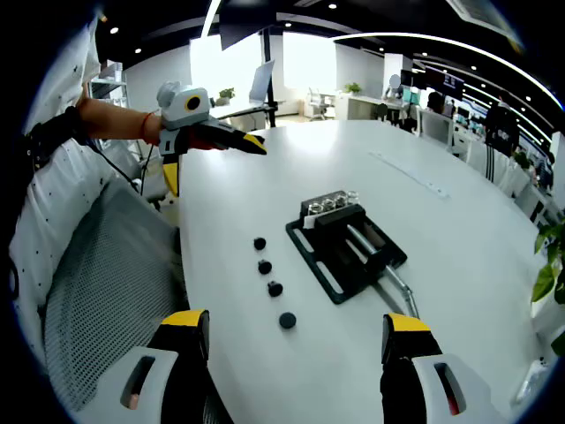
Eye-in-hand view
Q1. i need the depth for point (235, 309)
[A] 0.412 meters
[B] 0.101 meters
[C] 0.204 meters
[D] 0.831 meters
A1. [C]

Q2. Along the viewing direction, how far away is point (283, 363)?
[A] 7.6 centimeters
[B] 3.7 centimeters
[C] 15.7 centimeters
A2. [C]

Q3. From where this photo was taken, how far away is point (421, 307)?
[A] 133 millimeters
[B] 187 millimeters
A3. [B]

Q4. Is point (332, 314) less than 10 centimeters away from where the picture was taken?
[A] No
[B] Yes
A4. [A]

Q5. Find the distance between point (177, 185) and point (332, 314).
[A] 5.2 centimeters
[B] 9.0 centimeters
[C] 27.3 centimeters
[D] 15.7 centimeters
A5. [C]

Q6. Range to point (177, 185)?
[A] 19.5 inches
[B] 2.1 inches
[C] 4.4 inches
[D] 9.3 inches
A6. [D]

